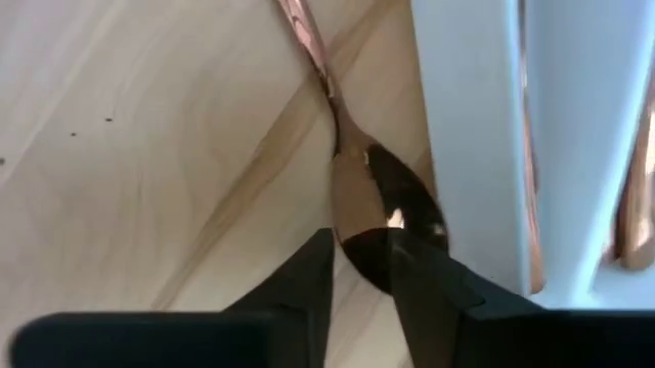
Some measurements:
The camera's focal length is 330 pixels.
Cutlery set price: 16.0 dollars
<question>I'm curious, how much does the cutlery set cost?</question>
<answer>The cutlery set costs 16.0 dollars.</answer>
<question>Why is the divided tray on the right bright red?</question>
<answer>The tray isn't red; it's a pale bluish white.</answer>
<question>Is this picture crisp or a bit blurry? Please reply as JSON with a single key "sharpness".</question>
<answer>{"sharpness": "a bit blurry"}</answer>
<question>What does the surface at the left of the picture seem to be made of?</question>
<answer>Wood, or a wood-look material</answer>
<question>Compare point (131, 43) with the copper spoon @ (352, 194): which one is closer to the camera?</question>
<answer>Point (131, 43) sits closer.</answer>
